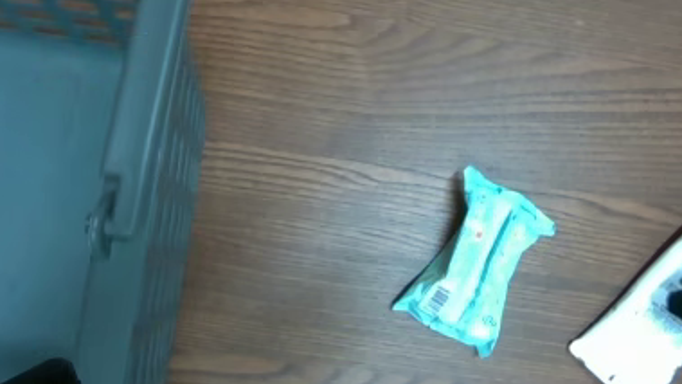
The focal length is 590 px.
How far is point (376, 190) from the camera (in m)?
0.47
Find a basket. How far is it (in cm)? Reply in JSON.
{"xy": [4, 101], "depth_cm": 44.9}
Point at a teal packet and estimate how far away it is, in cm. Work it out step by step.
Location: (456, 294)
Endpoints: (440, 333), (515, 191)
Apparent span = √((515 - 440)² + (333 - 191)²) = 161 px
Actual span ≈ 12.3 cm
Distance from the camera = focal length × actual span / apparent span = 590 × 12.3 / 161 = 45.1 cm
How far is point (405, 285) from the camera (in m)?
0.47
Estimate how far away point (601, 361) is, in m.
0.46
